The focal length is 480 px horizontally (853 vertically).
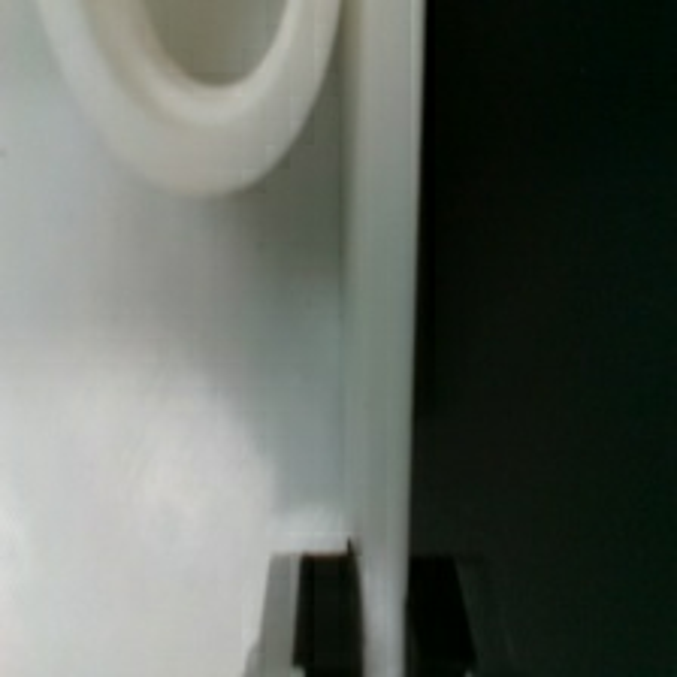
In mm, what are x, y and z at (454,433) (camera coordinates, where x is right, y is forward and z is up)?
(28, 122, -14)

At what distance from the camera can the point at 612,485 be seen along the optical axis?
0.428 ft

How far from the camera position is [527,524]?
0.129m

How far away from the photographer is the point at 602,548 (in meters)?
0.134

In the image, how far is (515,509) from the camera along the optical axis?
128mm

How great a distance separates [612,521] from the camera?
0.133 meters

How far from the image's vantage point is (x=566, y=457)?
0.127 m

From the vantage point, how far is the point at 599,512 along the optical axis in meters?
0.132

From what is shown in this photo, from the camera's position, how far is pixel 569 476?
0.421 feet

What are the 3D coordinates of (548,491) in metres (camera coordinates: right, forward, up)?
(0.055, 0.128, -0.024)

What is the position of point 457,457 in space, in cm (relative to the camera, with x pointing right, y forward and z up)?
(3.0, 12.3, -1.8)

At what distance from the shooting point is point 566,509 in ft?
0.427
